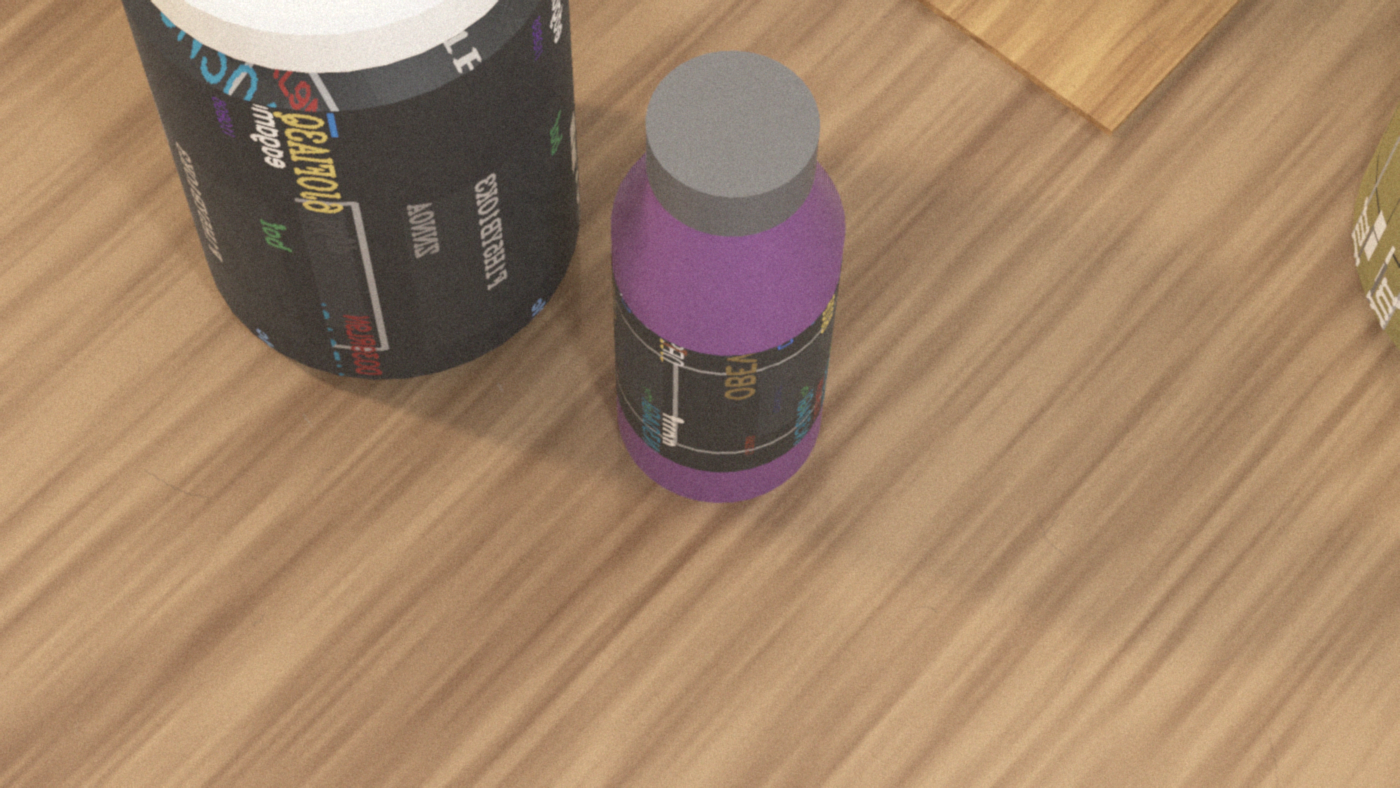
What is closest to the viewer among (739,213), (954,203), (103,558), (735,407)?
(739,213)

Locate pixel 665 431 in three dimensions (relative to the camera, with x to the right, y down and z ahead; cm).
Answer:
(-0.7, 0.7, 48.6)

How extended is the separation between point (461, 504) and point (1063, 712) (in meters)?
0.130

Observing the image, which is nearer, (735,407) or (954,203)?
(735,407)

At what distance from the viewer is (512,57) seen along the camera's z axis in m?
0.437

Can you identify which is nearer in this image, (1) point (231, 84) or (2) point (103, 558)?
(1) point (231, 84)

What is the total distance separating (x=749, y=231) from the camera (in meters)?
0.425

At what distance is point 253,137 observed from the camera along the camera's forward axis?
43.6 cm

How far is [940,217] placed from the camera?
54.2 cm

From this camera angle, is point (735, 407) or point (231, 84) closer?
point (231, 84)

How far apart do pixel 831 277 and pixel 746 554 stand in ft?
0.261

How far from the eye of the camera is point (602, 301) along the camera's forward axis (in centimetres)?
53.1

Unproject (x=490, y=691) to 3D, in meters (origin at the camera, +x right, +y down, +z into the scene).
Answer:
(-0.042, 0.059, 0.490)

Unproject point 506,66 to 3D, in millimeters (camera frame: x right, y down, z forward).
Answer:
(-34, -58, 437)

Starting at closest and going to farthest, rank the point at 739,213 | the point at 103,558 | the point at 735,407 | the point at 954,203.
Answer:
1. the point at 739,213
2. the point at 735,407
3. the point at 103,558
4. the point at 954,203

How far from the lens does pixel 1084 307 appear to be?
532 mm

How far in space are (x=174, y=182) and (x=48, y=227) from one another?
2.9cm

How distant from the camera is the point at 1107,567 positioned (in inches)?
19.84

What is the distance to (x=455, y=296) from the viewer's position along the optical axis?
1.611 ft

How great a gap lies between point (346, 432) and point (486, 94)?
0.344 feet

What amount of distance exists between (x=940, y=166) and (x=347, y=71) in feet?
0.561

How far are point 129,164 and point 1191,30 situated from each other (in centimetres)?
24.2

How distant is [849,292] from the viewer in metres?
0.533
